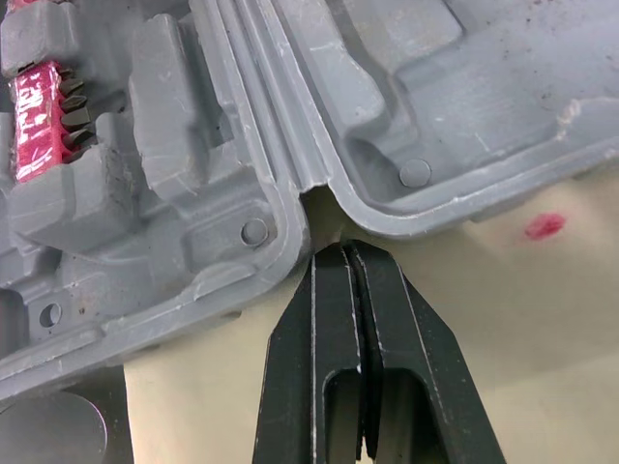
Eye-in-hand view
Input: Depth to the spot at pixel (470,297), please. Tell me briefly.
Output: I'd estimate 9.3 cm.
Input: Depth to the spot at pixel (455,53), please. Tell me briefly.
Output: I'd estimate 9.9 cm.
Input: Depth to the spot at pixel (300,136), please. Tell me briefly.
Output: I'd estimate 9.0 cm.
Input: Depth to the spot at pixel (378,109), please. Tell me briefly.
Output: I'd estimate 9.2 cm.
